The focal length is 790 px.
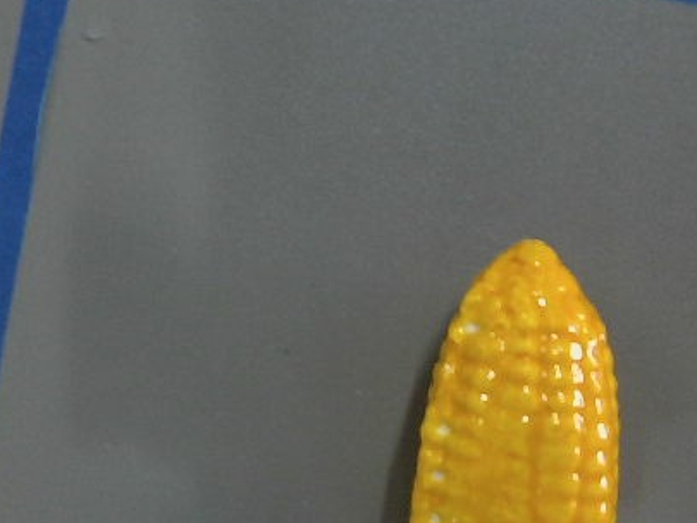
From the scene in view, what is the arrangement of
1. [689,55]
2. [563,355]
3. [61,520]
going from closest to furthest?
[563,355], [689,55], [61,520]

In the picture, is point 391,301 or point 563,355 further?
point 391,301

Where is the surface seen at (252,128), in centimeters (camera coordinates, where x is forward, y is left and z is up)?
(18.3, 2.2, 3.1)

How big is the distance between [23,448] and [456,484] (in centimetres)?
10.6

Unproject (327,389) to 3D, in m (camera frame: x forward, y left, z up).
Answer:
(0.188, 0.005, -0.030)

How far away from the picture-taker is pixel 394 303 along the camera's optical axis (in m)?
0.185

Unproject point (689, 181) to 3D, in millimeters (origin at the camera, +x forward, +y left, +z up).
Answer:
(178, -78, 18)

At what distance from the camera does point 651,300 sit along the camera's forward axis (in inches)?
7.14

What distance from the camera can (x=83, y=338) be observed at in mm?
191

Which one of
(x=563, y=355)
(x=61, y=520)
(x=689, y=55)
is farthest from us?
(x=61, y=520)

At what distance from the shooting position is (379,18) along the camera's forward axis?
0.179m

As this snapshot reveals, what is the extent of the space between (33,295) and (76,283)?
1.1 centimetres

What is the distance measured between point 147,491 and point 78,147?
0.274ft

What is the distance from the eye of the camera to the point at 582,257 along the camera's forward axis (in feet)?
0.595

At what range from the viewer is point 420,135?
0.181 m

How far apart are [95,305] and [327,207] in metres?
0.060

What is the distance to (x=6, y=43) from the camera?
0.185 m

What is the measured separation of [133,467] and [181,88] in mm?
91

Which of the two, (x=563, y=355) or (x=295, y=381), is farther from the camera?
(x=295, y=381)

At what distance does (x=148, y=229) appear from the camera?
187 mm

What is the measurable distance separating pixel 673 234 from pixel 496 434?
0.065 metres

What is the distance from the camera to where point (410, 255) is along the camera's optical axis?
18.4 cm
